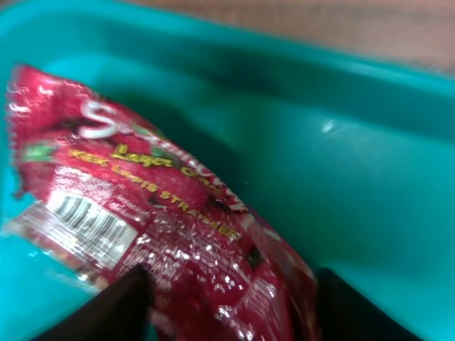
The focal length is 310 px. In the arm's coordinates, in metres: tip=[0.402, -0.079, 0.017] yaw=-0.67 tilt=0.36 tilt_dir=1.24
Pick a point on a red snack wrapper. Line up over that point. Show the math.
Red snack wrapper: at (148, 213)
Going straight down, the gripper lands at: (231, 280)
Gap right in the picture ≈ -0.020 m
Gap up in the picture ≈ 0.025 m
Picture right, in the arm's axes = (cos(yaw), sin(yaw)) = (cos(-0.67), sin(-0.67)) = (0.784, -0.621)
Picture up, in the arm's axes = (-sin(yaw), cos(yaw)) = (0.621, 0.784)
Move = gap right × picture right + gap up × picture up = -0.020 × (0.784, -0.621) + 0.025 × (0.621, 0.784) = (0.000, 0.032) m
New position = tip + move = (0.402, -0.079) + (0.000, 0.032) = (0.402, -0.047) m
Length of the move = √(0.000² + 0.032²) = 0.032 m
Lined up before the move (within 0.02 m)? 0.032 ≥ 0.02, so no
